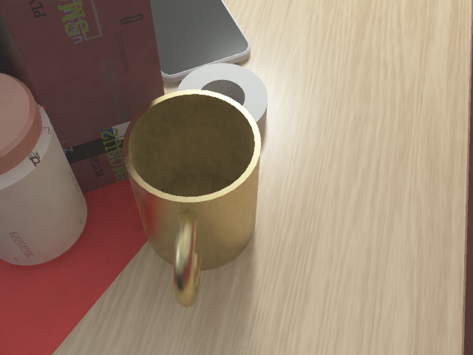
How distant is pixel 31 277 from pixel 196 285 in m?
0.105

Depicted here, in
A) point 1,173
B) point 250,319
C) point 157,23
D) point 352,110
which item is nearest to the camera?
point 1,173

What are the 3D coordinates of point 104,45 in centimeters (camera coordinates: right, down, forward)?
(-6.4, -6.4, 27.3)

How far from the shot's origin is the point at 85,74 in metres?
0.283

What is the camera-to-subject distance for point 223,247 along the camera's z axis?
0.317m

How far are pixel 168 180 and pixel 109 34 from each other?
4.66 inches

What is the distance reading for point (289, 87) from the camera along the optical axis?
1.361 ft

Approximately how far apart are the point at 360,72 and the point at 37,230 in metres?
0.258

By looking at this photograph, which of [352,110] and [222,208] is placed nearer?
[222,208]

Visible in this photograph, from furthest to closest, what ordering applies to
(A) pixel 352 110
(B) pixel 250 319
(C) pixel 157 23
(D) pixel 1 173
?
(C) pixel 157 23 → (A) pixel 352 110 → (B) pixel 250 319 → (D) pixel 1 173

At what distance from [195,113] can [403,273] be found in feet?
0.513

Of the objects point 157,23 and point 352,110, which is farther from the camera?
point 157,23

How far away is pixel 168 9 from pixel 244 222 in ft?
0.709

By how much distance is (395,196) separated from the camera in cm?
36.6

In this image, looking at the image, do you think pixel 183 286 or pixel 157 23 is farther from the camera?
pixel 157 23

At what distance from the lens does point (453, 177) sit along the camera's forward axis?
1.226 ft

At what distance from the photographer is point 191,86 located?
38.9 centimetres

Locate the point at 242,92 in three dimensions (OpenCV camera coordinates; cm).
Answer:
(0.4, -5.9, 39.0)

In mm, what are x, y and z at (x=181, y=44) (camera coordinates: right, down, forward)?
(-42, -101, 427)

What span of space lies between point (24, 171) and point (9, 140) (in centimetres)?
2.0

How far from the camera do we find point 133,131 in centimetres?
29.2

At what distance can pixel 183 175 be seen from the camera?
36.8cm

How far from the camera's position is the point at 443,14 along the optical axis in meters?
0.457
